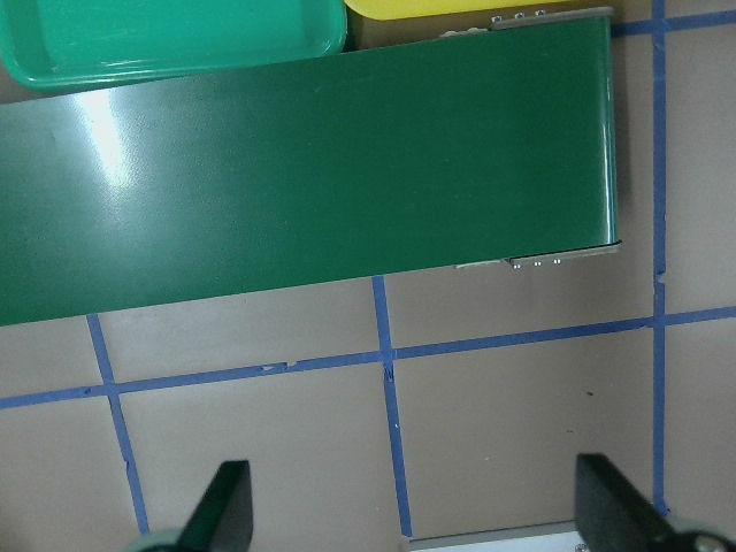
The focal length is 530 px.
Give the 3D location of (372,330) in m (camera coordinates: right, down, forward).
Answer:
(0.001, 0.047, 0.463)

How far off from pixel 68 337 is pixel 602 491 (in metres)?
0.461

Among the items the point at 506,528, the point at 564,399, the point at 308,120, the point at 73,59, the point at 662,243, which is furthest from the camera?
the point at 506,528

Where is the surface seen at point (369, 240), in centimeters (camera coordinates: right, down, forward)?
(-0.1, -2.4, 37.1)

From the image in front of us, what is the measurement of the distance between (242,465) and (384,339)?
1.064 feet

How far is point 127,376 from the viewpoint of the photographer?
471 mm

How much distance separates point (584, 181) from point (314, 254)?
0.191 metres

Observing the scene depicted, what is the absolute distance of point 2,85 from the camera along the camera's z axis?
0.415 m

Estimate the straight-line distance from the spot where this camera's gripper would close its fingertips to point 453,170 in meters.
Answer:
0.243

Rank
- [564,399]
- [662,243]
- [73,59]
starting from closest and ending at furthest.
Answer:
[73,59], [662,243], [564,399]

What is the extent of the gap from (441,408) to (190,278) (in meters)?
0.246

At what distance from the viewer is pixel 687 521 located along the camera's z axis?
0.509 metres

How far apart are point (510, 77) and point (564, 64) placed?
36mm

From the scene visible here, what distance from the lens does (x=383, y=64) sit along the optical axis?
34.7cm

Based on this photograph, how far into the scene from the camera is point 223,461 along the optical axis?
1.609ft

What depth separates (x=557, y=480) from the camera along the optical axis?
497 mm

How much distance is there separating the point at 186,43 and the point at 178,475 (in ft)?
1.226

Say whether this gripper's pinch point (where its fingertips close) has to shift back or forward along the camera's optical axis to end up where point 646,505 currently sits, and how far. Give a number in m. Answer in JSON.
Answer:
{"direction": "back", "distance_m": 0.044}

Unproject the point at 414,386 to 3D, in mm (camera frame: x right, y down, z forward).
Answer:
(39, 98, 475)

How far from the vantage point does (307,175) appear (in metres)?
0.362

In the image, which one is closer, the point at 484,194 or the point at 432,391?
the point at 484,194

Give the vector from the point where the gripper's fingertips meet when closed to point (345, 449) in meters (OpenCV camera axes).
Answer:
(-0.034, 0.100, 0.328)

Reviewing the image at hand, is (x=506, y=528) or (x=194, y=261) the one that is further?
(x=506, y=528)

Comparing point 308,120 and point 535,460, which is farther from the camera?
point 535,460

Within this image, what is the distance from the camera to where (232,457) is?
0.490 metres

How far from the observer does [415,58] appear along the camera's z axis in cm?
34.6

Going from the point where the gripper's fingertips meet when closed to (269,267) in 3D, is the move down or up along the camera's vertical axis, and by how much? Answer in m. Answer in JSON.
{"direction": "up", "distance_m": 0.064}
